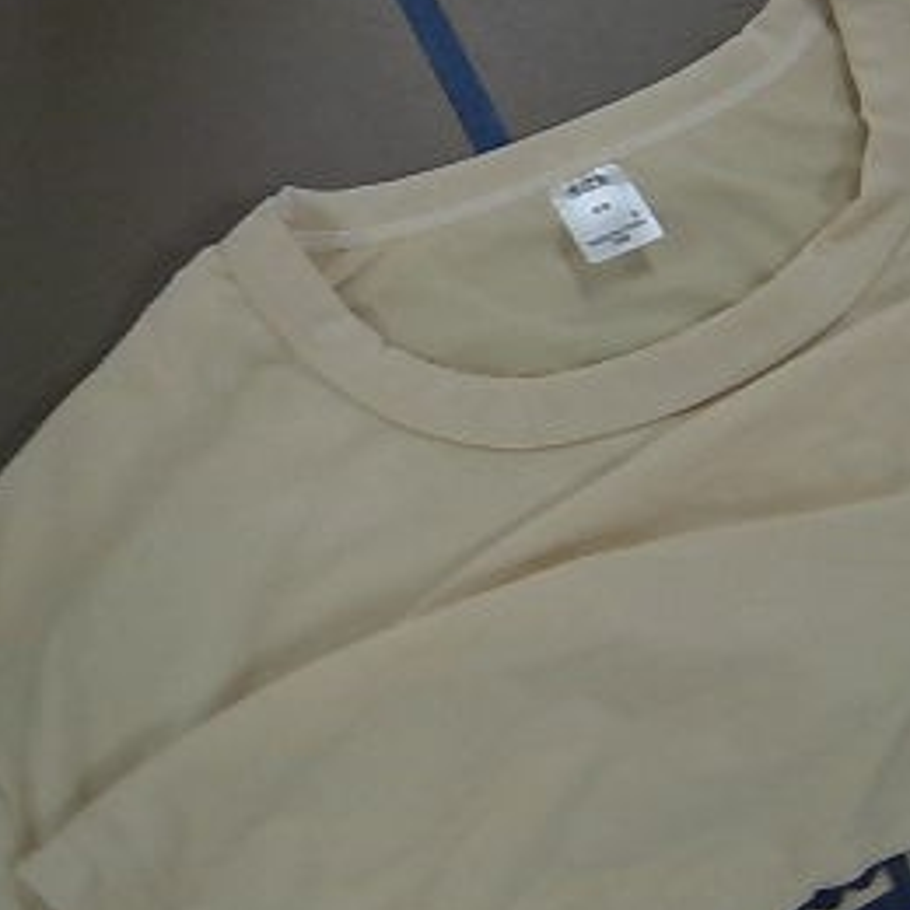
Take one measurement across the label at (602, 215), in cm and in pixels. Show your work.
Actual size ≈ 2.2 cm
Endpoints: (568, 232), (643, 195)
Size in the image = √((643 - 568)² + (232 - 195)²) = 84 px
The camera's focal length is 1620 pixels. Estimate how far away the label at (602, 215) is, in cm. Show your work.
Distance = focal length · actual size / size in the image = 1620 · 2.2 / 84 = 42.4 cm
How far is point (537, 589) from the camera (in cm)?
38.3
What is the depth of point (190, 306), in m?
0.407
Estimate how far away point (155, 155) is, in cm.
42.4
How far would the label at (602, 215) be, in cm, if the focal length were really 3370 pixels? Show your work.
Distance = focal length · actual size / size in the image = 3370 · 2.2 / 84 = 88.3 cm
